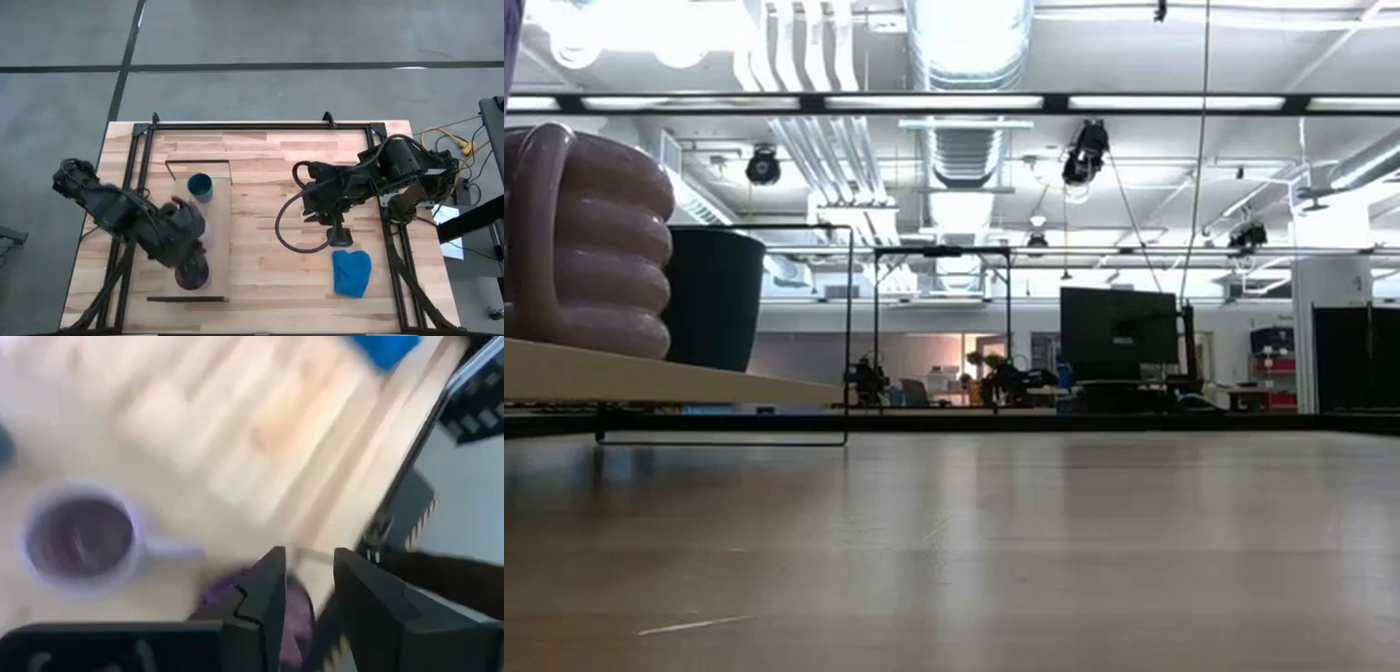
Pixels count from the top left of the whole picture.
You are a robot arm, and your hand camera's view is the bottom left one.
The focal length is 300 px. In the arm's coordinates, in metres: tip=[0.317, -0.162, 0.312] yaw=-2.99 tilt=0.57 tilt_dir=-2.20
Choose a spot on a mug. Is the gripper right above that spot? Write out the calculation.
Mug: pixel (80, 536)
Spot straight below the gripper: (198, 534)
Offset right in the picture: about -0.106 m
Offset up in the picture: about 0.002 m
Picture right, in the arm's axes = (cos(yaw), sin(yaw)) = (cos(-2.99), sin(-2.99)) = (-0.989, -0.151)
Picture up, in the arm's axes = (-sin(yaw), cos(yaw)) = (0.151, -0.989)
Move = offset right * picture right + offset up * picture up = -0.106 * (-0.989, -0.151) + 0.002 * (0.151, -0.989) = (0.105, 0.014) m
Goal = tip + move = (0.317, -0.162) + (0.105, 0.014) = (0.422, -0.148) m
Length of the move = sqrt(0.105^2 + 0.014^2) = 0.106 m
Lined up (within 0.02 m)? 0.106 >= 0.02, so no
